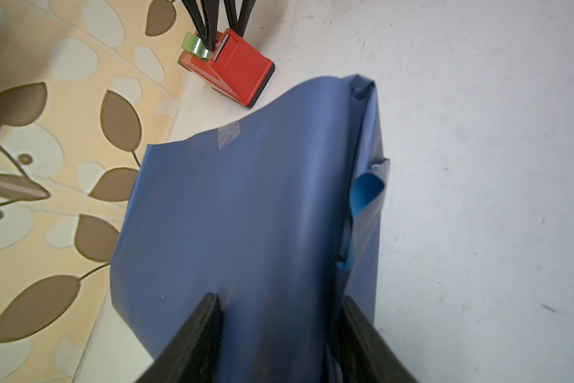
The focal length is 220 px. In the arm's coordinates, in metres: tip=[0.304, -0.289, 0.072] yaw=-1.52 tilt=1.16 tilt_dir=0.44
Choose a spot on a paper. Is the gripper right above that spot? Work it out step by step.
Paper: pixel (238, 208)
Going straight down, the gripper lands at: (278, 311)
Offset right in the picture: about -0.011 m
Offset up in the picture: about 0.043 m
Picture right, in the arm's axes = (cos(yaw), sin(yaw)) = (cos(-1.52), sin(-1.52)) = (0.051, -0.999)
Picture up, in the arm's axes = (-sin(yaw), cos(yaw)) = (0.999, 0.051)
Move = offset right * picture right + offset up * picture up = -0.011 * (0.051, -0.999) + 0.043 * (0.999, 0.051) = (0.042, 0.013) m
Target = tip + move = (0.304, -0.289) + (0.042, 0.013) = (0.346, -0.276) m
Distance to move = sqrt(0.042^2 + 0.013^2) = 0.044 m
Lined up (within 0.02 m)? 0.044 >= 0.02, so no
